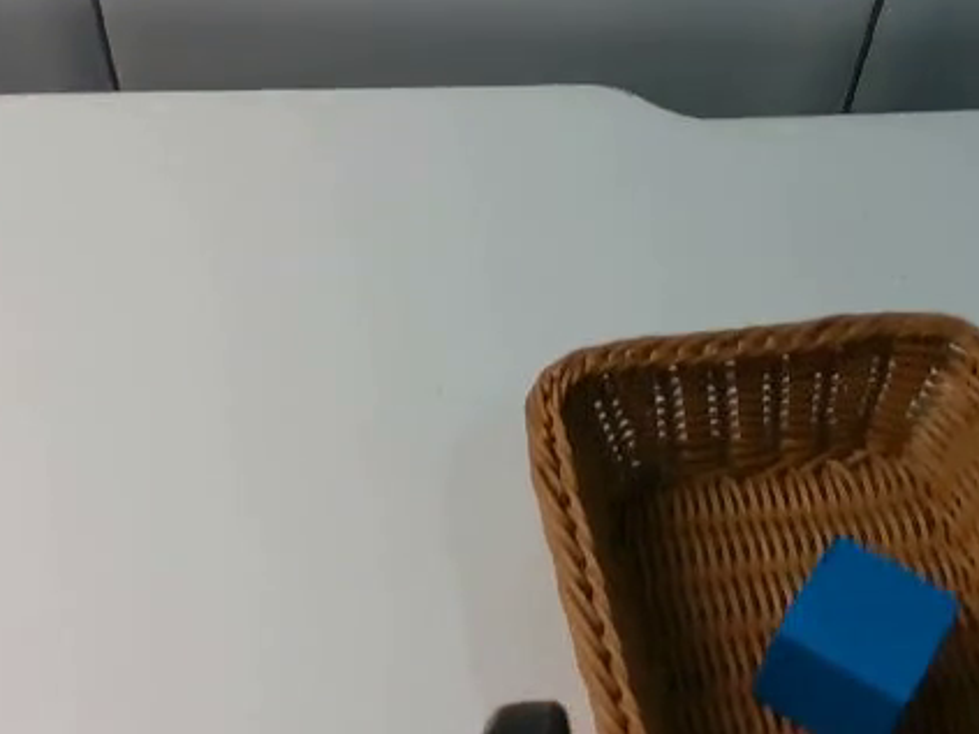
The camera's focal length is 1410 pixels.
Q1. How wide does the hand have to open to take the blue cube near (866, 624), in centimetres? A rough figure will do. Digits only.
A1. 5

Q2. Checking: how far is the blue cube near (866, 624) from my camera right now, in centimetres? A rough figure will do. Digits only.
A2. 49

